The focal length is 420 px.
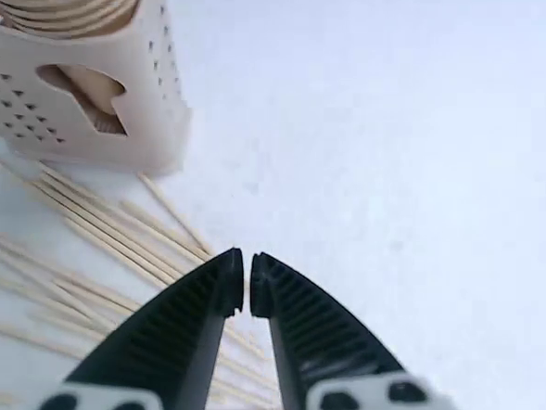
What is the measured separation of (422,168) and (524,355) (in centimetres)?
16.6

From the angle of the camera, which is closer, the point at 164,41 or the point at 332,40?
the point at 164,41

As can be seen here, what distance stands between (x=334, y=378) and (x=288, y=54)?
0.351 m

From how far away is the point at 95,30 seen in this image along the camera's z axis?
0.676ft

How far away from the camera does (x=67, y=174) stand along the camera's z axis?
0.345 m

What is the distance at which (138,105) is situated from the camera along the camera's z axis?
257 millimetres

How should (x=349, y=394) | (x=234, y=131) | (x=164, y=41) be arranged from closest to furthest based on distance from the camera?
1. (x=349, y=394)
2. (x=164, y=41)
3. (x=234, y=131)

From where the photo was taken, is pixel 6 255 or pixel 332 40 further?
pixel 332 40

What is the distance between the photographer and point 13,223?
0.332 meters

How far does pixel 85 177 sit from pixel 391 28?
0.309m

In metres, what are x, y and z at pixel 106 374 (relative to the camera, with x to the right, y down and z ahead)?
(-0.033, 0.034, 0.083)

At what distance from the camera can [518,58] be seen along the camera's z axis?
1.297 ft

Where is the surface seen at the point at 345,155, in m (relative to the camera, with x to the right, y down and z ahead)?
(0.062, -0.043, 0.360)

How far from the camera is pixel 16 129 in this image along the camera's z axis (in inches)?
11.62

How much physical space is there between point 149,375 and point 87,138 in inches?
9.92

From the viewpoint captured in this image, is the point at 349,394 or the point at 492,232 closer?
the point at 349,394

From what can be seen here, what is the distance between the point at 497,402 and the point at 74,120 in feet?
1.181

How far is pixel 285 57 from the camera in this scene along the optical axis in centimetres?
38.7

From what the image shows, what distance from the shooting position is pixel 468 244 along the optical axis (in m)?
0.342

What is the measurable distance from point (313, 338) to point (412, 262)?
0.861 feet

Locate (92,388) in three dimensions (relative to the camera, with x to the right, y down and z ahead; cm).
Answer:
(-3.3, 3.4, 7.7)

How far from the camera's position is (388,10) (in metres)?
0.408

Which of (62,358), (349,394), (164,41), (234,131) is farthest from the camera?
(234,131)
